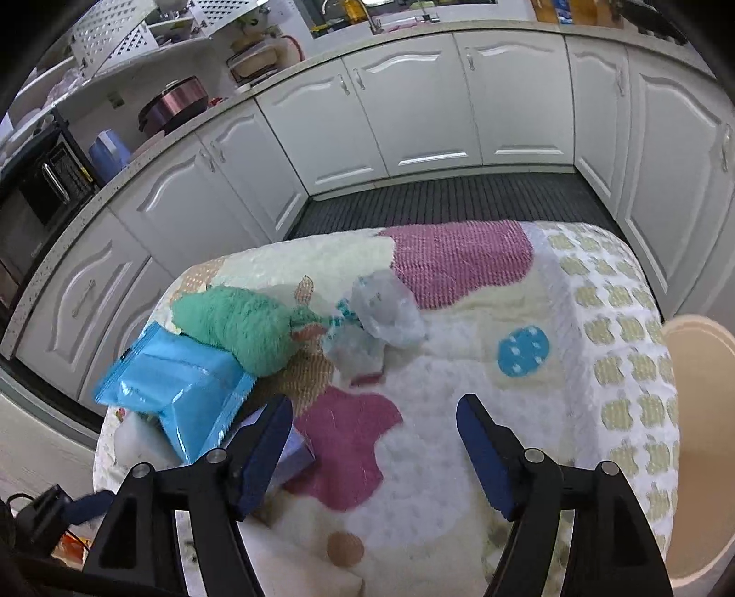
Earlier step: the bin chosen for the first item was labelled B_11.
Prompt: Pick the nearer of the spot at pixel column 289, row 195 and the green fluffy cloth at column 239, row 322.
Response: The green fluffy cloth at column 239, row 322.

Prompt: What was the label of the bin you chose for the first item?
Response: B_11

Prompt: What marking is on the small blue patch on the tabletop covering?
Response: White spots

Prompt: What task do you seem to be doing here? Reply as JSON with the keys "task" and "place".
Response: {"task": "picking up or sorting items on a table", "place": "kitchen"}

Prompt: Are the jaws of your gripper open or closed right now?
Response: Open

Prompt: Which object, the spot at pixel column 416, row 291 or the spot at pixel column 439, row 442, has more distance to the camera?
Response: The spot at pixel column 416, row 291.

